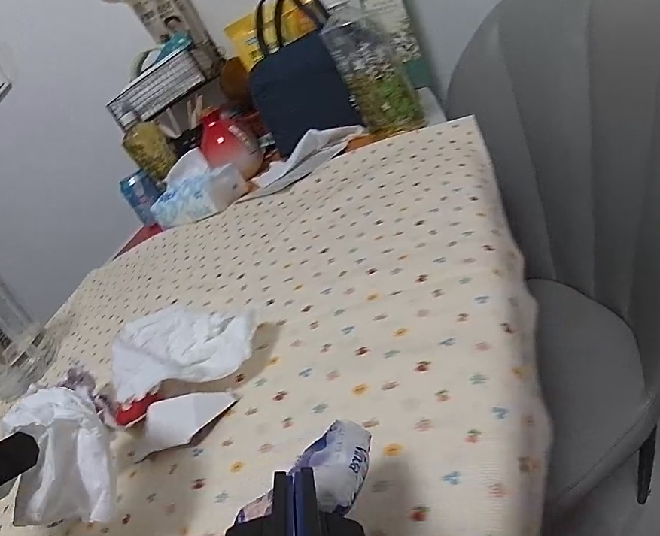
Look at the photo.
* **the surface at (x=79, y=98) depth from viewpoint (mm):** 1115
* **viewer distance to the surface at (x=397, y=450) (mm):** 206
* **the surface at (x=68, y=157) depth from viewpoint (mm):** 1222
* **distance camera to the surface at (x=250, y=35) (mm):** 841
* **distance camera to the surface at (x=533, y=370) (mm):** 242
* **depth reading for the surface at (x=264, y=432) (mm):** 254
